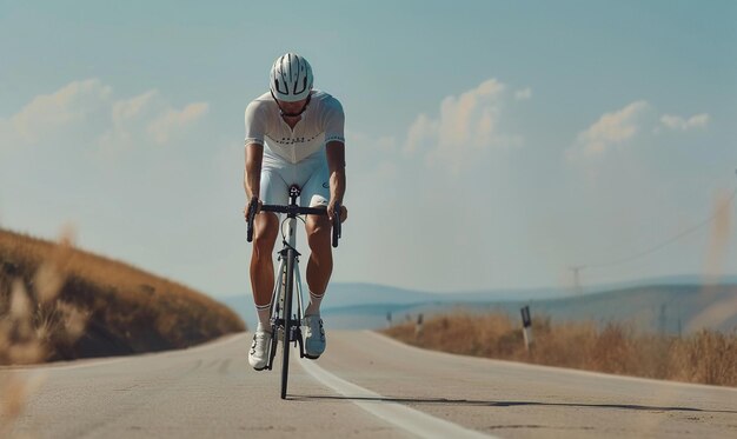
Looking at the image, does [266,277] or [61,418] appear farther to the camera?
[266,277]

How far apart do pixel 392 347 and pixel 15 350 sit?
13.5m

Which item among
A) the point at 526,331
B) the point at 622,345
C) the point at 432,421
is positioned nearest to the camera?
the point at 432,421

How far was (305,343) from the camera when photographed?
10.1m

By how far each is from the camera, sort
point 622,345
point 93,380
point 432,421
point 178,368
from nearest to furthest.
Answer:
point 432,421, point 93,380, point 178,368, point 622,345

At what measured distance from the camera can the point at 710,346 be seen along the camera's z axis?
55.6ft

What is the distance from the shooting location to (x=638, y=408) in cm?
912

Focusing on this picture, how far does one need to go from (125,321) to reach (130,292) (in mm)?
3505

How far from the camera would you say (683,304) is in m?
19.5

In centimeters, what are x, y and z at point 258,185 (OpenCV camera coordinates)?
(-94, -29, 990)

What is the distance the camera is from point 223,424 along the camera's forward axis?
289 inches

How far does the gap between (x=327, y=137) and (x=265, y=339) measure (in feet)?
6.15

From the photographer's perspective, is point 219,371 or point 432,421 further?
point 219,371

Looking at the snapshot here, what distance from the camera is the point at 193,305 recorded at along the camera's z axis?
4766cm

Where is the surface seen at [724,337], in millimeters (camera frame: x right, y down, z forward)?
(5317, 1758, 17250)

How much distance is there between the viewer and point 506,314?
34.5 metres

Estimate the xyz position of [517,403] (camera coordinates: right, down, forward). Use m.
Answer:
(1.21, 1.49, 9.39)

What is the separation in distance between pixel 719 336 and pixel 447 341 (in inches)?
704

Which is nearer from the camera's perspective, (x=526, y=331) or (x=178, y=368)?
(x=178, y=368)

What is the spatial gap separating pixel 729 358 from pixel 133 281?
27910mm

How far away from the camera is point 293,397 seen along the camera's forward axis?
9.63 m

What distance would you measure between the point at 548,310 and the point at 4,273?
14068mm

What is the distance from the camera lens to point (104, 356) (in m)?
26.1
